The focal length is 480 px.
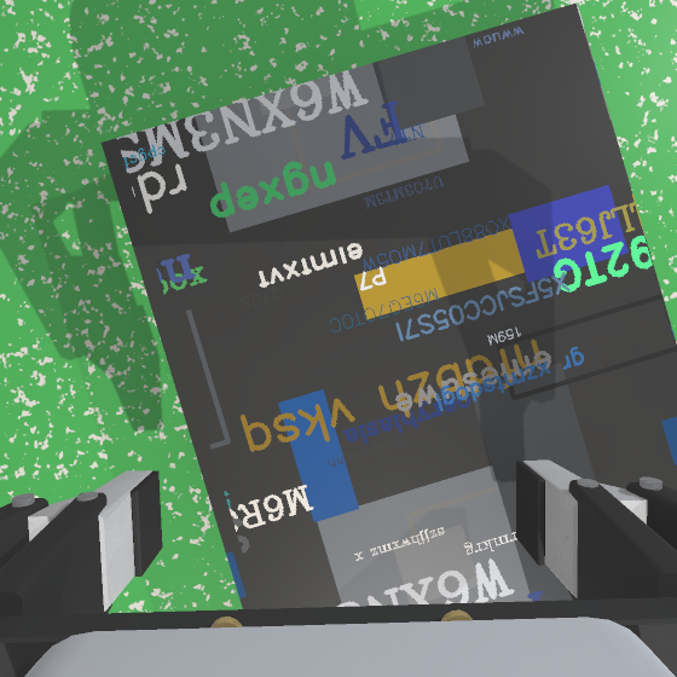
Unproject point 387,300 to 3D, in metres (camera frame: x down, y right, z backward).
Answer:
(-0.012, 0.016, -0.152)

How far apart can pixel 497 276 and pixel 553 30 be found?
80 millimetres

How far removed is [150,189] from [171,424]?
7.9cm

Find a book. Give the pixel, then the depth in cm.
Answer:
(404, 313), 15.2 cm

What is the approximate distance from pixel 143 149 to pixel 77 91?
4.1cm

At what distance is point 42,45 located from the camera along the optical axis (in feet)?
0.541

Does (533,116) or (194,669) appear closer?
(194,669)

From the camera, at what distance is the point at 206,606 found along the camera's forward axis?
0.167m

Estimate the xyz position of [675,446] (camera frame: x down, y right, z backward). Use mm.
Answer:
(35, 108, -154)

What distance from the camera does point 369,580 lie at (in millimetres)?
153

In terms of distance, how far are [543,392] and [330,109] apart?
0.369 feet

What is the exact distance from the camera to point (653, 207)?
0.168 meters

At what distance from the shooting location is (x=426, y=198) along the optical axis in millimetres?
152

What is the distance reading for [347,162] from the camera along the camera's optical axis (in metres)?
0.152

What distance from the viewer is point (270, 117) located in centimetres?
15.1

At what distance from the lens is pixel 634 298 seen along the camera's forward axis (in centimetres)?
15.3
